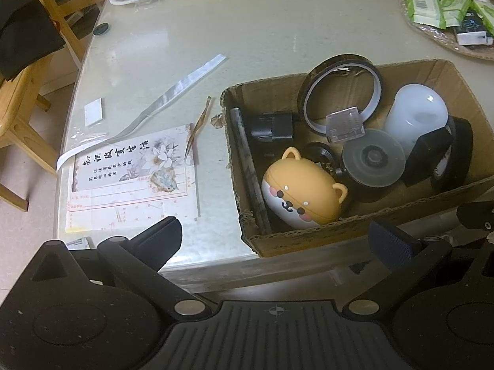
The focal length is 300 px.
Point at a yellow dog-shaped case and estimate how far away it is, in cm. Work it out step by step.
Position in the image: (301, 194)
Opposite edges: (281, 219), (323, 169)
Apparent span = √((323 − 281)² + (219 − 169)²) = 65 px
Actual span ≈ 5.2 cm
Distance = focal length × actual span ÷ apparent span = 300 × 5.2 ÷ 65 = 24.0 cm
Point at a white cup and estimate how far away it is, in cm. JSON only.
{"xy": [416, 115], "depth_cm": 24.1}
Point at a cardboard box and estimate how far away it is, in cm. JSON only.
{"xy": [488, 143], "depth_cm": 21.6}
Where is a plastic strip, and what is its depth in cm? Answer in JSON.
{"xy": [175, 96], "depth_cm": 33.2}
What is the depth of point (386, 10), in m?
0.410
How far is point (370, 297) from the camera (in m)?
0.065
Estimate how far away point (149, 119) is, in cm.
32.2
